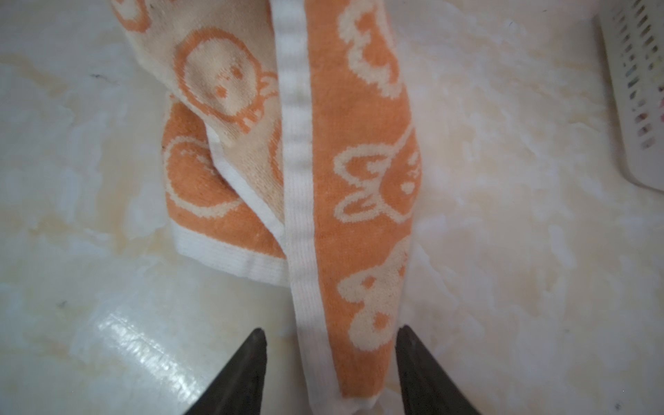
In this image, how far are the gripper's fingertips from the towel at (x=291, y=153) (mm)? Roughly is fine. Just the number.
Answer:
72
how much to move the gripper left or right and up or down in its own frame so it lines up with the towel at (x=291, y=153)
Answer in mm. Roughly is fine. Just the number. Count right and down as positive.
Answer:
[-14, -63]
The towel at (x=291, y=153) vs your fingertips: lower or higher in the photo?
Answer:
higher
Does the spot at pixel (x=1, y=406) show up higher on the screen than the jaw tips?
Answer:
no
